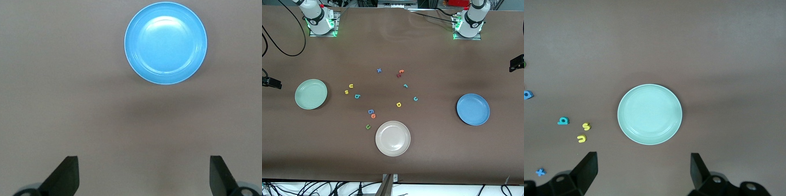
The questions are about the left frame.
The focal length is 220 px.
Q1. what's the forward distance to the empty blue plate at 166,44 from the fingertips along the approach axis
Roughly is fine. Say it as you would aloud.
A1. Sixteen inches

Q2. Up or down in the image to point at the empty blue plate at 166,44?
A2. Up

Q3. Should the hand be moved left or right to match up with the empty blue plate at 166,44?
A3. Right

